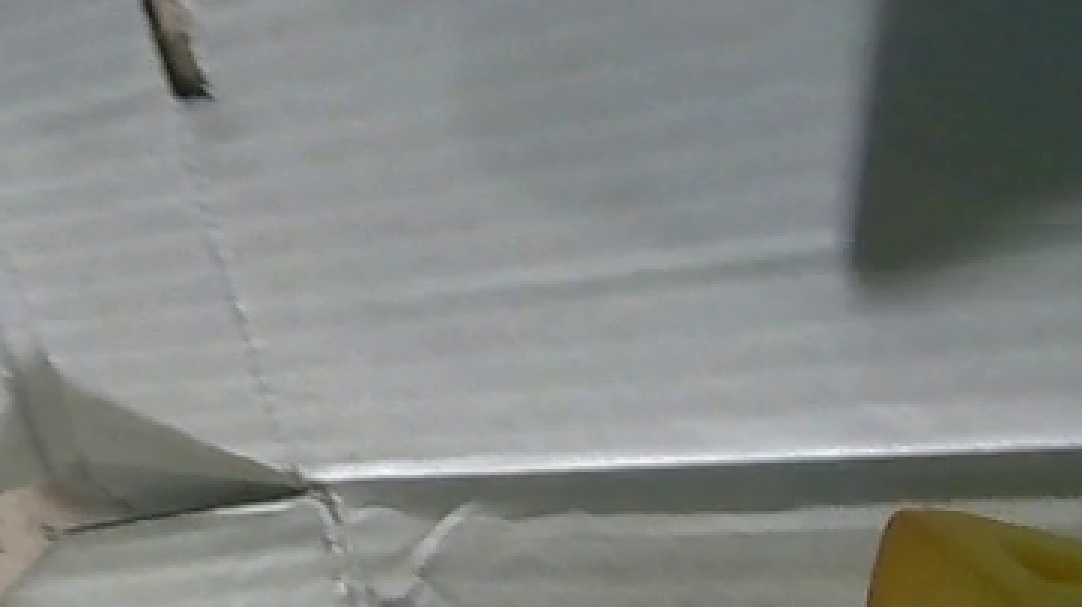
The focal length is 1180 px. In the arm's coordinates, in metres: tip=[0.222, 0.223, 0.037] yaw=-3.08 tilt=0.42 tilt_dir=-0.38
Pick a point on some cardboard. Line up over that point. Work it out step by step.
Cardboard: pixel (491, 369)
Going straight down, the gripper lands at: (497, 415)
Offset right in the image ~ -0.001 m
Offset up in the image ~ 0.005 m
Image right, in the arm's axes = (cos(yaw), sin(yaw)) = (cos(-3.08), sin(-3.08)) = (-0.998, -0.062)
Image up, in the arm's axes = (-sin(yaw), cos(yaw)) = (0.062, -0.998)
Move = offset right * image right + offset up * image up = -0.001 * (-0.998, -0.062) + 0.005 * (0.062, -0.998) = (0.001, -0.005) m
New position = tip + move = (0.222, 0.223) + (0.001, -0.005) = (0.223, 0.218) m
Distance to move = sqrt(0.001**2 + (-0.005)**2) = 0.005 m
Lined up before moving (within 0.02 m)? 0.005 < 0.02, so yes
